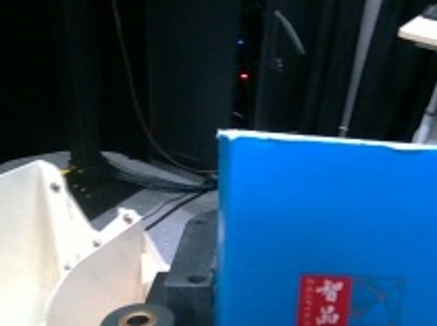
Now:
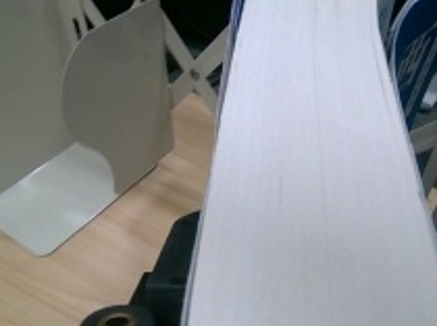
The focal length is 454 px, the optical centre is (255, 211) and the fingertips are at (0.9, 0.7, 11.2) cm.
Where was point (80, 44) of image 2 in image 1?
[67, 276]
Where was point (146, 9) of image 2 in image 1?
[128, 233]
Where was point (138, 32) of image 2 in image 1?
[118, 256]
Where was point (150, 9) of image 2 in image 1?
[132, 234]
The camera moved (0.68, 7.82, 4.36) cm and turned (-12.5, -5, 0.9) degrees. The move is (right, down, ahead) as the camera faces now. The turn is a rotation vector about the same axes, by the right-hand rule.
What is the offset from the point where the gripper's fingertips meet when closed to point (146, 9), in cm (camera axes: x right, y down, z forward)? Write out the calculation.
Same point in image 1: (128, 233)
Lens distortion: small
With the camera's turn undone = (128, 233) rotated by (12.5, 5, -0.9) degrees = (168, 135)
Disparity in y = 135 - 9 = 126 px
Pixels from centre = 135 - 211 = -76 px
Depth = (focal length * move down - pixels from centre * move ahead) / disparity = (454 * 7.82 - (-76) * 4.36) / 126 = (3550.28 - (-331.36)) / 126 = 3881.64 / 126 = 30.8 cm
Right of the camera ~ -7.4 cm
Down from the camera ~ -13.9 cm
Offset = (right, down, depth) - fingertips = (-7.4, -13.9, 30.8) - (0.9, 0.7, 11.2) = (-8.3, -14.6, 19.6) cm
Between the fingers? no
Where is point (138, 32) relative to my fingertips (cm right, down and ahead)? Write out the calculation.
Same point in image 1: (118, 256)
Lens distortion: small
With the camera's turn undone = (118, 256) rotated by (12.5, 5, -0.9) degrees = (160, 158)
Disparity in y = 158 - 32 = 126 px
Pixels from centre = 158 - 211 = -53 px
Depth = (focal length * move down - pixels from centre * move ahead) / disparity = (454 * 7.82 - (-53) * 4.36) / 126 = (3550.28 - (-231.08)) / 126 = 3781.36 / 126 = 30.0 cm
Right of the camera ~ -7.8 cm
Down from the camera ~ -12.0 cm
Offset = (right, down, depth) - fingertips = (-7.8, -12.0, 30.0) - (0.9, 0.7, 11.2) = (-8.7, -12.7, 18.8) cm
Between the fingers? no
